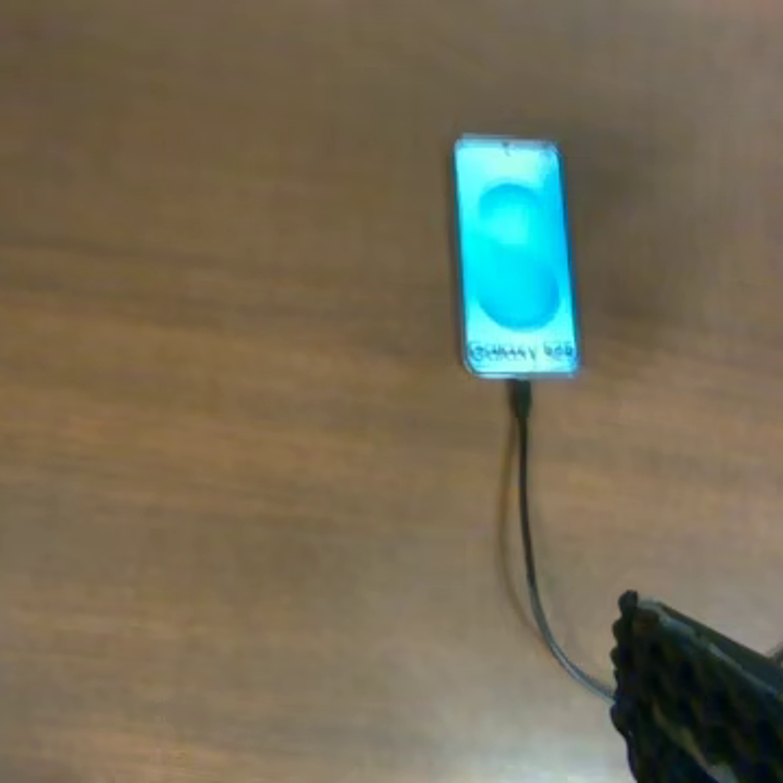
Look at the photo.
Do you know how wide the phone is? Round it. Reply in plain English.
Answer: Side to side, the width of the phone is about 7 cm.
